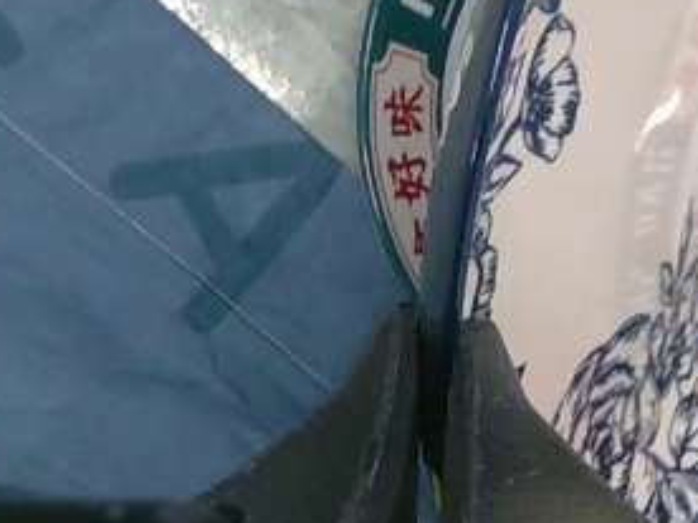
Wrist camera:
**From the viewpoint of this shot, is the point at (679, 405) under 20 cm away?**
nope

**camera to the point at (433, 314) distance pls
Give it in cm. Roughly is fine.**
about 14 cm

**Please determine whether the point at (274, 79) is closer to the camera than the point at (628, 478).**
nope

**Tell me how far into the scene the point at (337, 286) sits, measured from the camera. Give it in cm. Roughly is fine.**
about 28 cm

**please estimate depth for the point at (307, 198)
Give it in cm. Roughly is fine.**
about 28 cm

**Find the distance between the point at (524, 261) and the camera. Give it in cm. Roughly is fine.**
about 19 cm

